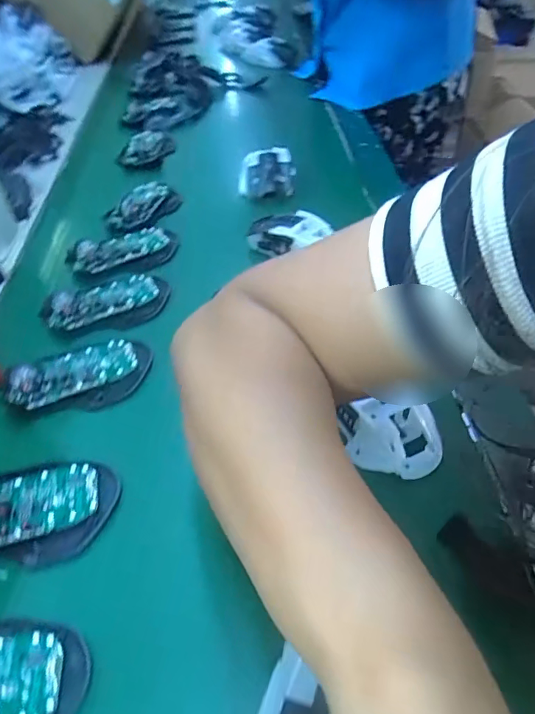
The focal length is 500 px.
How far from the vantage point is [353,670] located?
0.134 metres

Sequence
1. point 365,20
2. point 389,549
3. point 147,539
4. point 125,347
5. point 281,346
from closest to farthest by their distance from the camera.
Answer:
point 389,549
point 281,346
point 147,539
point 125,347
point 365,20

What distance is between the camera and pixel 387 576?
0.528 ft

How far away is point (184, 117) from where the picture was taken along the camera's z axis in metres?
0.815

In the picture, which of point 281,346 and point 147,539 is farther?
point 147,539

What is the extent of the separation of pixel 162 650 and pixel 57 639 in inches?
2.31

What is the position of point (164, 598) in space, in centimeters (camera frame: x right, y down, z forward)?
(-6.4, 15.2, 30.6)

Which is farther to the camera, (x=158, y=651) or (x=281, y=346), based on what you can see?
(x=158, y=651)

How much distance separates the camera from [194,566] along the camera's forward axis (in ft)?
1.060

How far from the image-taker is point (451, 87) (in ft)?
2.756

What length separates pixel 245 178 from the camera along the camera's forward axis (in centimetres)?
63.0

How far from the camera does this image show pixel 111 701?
0.854 ft

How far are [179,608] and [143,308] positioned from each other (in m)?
0.272

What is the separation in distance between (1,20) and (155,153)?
492 mm

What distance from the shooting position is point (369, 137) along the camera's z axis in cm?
76.8

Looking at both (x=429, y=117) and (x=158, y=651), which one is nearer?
(x=158, y=651)

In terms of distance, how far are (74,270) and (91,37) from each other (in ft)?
2.560

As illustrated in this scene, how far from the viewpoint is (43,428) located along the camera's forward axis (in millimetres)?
381

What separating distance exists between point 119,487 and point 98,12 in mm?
1029

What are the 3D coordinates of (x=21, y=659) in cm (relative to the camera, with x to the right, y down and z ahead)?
(-13.2, 16.3, 26.3)

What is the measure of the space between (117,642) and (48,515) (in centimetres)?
9.2

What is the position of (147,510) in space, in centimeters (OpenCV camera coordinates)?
(-8.3, 10.7, 34.0)

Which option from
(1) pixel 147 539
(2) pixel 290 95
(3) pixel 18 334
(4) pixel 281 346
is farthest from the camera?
(2) pixel 290 95
